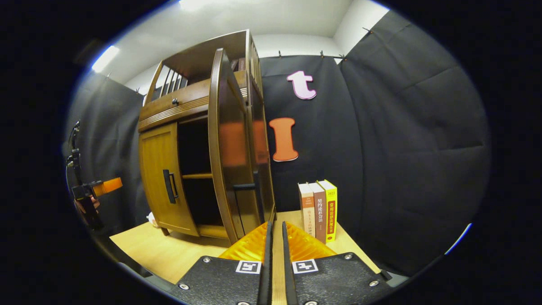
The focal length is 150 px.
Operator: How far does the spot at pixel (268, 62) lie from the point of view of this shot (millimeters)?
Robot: 1000 mm
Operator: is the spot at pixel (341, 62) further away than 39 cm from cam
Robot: yes
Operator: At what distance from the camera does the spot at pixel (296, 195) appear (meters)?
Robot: 0.968 m
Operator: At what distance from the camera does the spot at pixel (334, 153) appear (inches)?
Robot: 36.7 in
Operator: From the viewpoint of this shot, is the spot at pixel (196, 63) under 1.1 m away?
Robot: yes
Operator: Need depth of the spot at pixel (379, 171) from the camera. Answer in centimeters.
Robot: 73.2 cm
